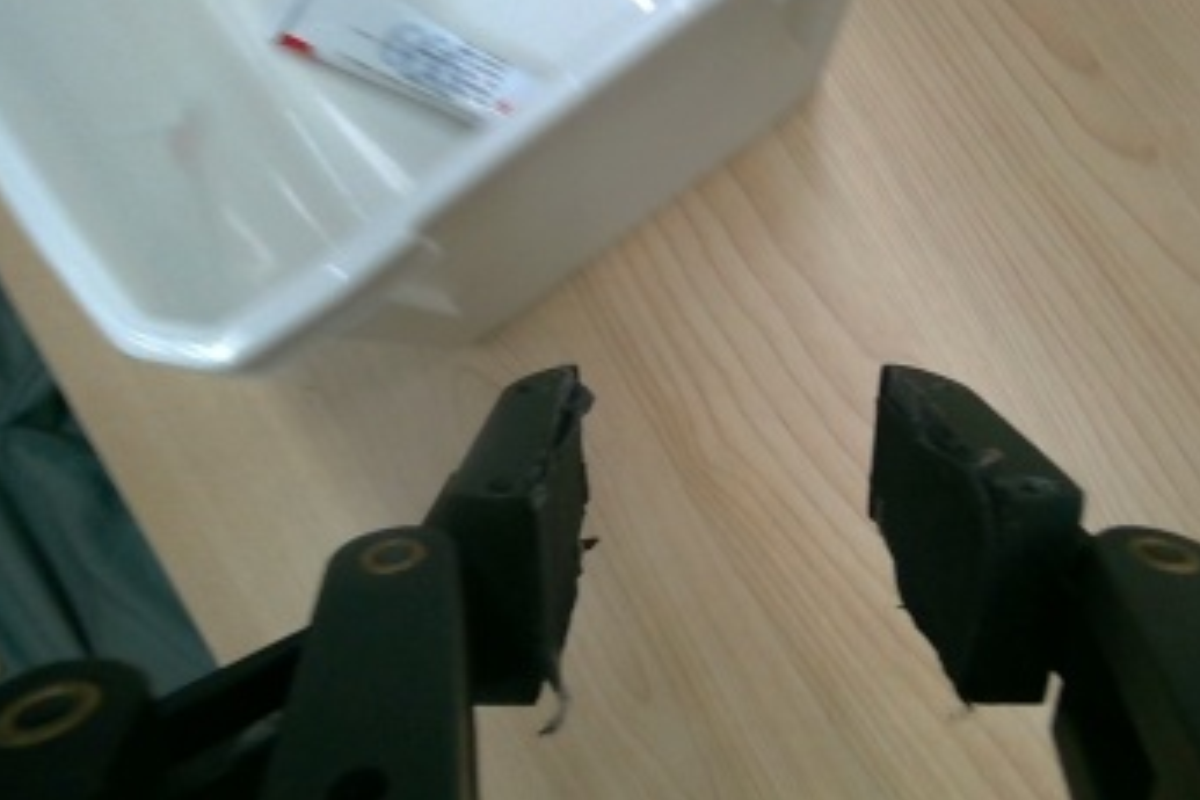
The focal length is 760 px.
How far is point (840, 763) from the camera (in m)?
0.241
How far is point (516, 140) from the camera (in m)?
0.137
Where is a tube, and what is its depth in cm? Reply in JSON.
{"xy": [401, 50], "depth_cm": 24.9}
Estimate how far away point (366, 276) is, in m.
0.136
